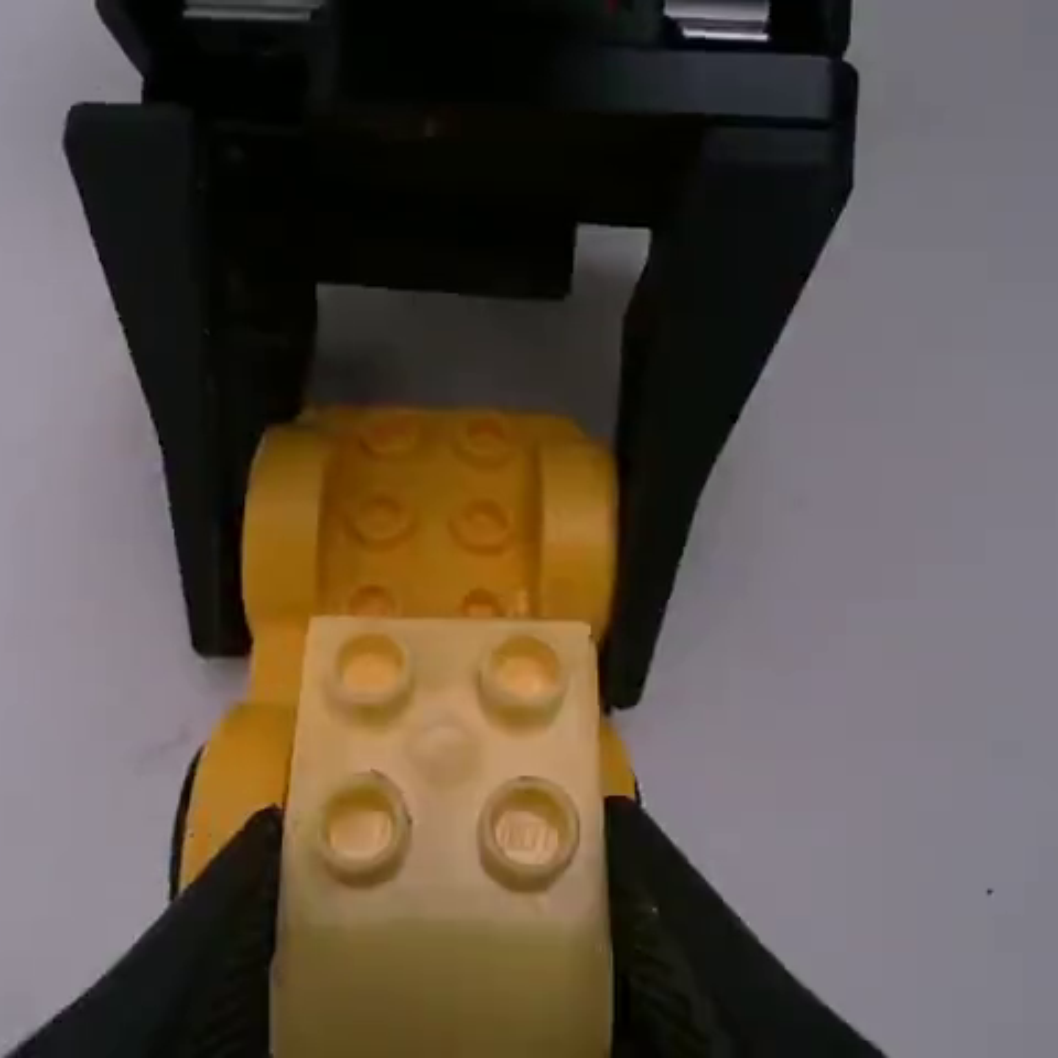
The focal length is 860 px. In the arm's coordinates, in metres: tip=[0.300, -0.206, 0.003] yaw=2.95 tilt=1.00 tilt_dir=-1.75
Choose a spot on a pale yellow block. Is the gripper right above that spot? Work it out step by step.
Pale yellow block: pixel (446, 739)
Spot straight below the gripper: (446, 849)
Error right in the image: about 0.000 m
Error up in the image: about 0.008 m
Image right, in the arm's axes = (cos(yaw), sin(yaw)) = (cos(2.95), sin(2.95)) = (-0.982, 0.190)
Image up, in the arm's axes = (-sin(yaw), cos(yaw)) = (-0.190, -0.982)
Move = error right * image right + error up * image up = 0.000 * (-0.982, 0.190) + 0.008 * (-0.190, -0.982) = (-0.002, -0.008) m
Target = tip + move = (0.300, -0.206) + (-0.002, -0.008) = (0.298, -0.214) m
Distance to move = sqrt((-0.002)^2 + (-0.008)^2) = 0.008 m
Lined up (within 0.02 m)? 0.008 < 0.02, so yes
